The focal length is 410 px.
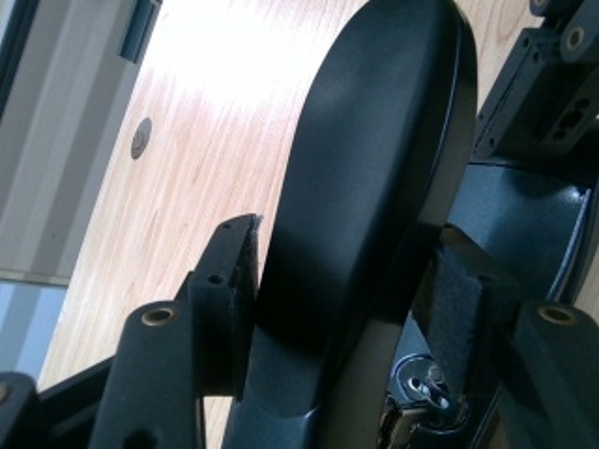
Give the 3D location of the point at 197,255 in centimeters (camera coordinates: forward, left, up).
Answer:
(31.0, 7.8, -2.4)

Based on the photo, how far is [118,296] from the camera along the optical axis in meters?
0.400

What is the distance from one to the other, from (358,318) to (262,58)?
278 millimetres

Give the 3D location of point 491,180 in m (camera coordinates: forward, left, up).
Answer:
(0.149, -0.070, 0.016)

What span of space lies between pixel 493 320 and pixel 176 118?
37.9cm

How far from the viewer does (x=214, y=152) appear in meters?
0.327

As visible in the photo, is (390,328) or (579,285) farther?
(579,285)

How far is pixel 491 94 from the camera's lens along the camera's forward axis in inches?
4.95

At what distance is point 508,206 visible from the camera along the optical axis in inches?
5.63

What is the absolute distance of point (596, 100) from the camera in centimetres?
10.5

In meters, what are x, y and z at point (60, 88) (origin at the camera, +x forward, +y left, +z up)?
(1.287, 0.770, 0.437)

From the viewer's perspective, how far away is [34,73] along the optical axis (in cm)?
123.2

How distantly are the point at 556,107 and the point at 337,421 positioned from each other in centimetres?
9.8

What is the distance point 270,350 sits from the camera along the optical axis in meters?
0.078

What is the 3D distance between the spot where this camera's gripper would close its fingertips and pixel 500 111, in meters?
0.066

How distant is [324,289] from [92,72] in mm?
1539

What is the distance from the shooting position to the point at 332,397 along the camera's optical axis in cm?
7.1

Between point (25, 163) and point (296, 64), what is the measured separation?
4.307ft

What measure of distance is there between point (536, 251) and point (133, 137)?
44.5cm

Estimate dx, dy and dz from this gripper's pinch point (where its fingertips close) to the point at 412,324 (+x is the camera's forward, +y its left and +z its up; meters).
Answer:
(0.046, -0.036, -0.032)

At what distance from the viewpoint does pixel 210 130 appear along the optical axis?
33.9 cm

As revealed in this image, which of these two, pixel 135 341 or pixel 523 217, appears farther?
pixel 523 217

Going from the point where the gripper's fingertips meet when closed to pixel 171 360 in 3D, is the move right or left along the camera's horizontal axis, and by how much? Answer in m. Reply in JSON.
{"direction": "left", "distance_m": 0.026}

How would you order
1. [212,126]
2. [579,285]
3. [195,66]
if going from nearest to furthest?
[579,285] < [212,126] < [195,66]

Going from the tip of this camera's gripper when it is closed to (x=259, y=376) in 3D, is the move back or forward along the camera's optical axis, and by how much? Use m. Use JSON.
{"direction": "back", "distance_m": 0.034}

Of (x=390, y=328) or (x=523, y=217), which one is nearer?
(x=390, y=328)

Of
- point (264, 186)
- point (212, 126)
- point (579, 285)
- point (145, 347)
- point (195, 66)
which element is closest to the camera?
point (145, 347)
